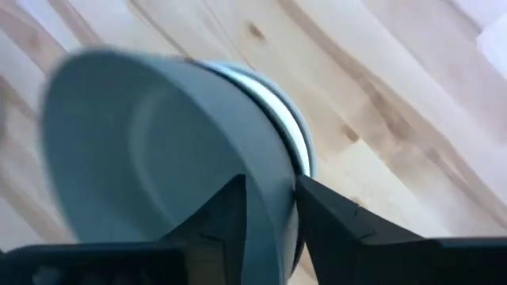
Query: find the forward offset of the top bowl @ (142, 142) from the fingertips along the gripper's pointing direction
Result: Estimated 7.3 cm.
Query: which way to nudge the arm for the top bowl @ (142, 142), left or right
Result: Left, judging by the image.
